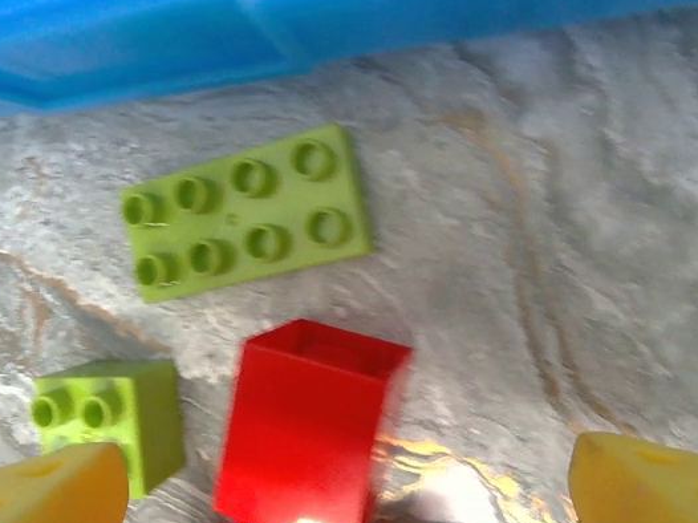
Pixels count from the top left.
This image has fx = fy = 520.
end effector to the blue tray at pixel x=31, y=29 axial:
29 millimetres
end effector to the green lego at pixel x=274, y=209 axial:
51 millimetres
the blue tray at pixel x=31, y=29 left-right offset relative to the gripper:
left by 55 millimetres
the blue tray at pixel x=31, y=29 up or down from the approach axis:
up
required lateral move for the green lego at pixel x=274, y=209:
left
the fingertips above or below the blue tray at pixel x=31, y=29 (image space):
below
